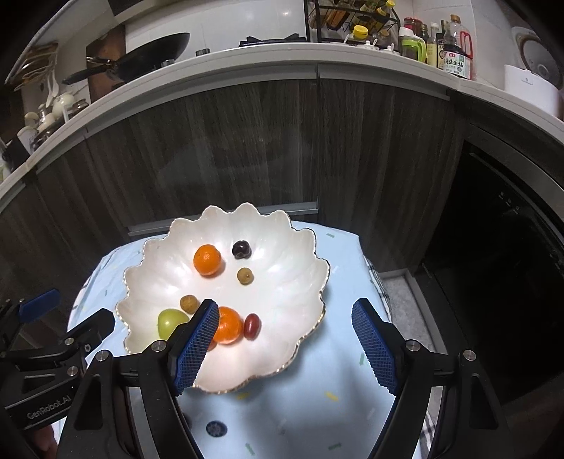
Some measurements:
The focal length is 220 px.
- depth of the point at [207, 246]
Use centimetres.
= 31.4
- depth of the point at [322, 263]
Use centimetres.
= 25.6
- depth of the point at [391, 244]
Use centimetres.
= 67.9
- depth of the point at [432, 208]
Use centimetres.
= 56.3
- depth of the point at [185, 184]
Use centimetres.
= 47.9
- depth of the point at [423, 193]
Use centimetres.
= 53.9
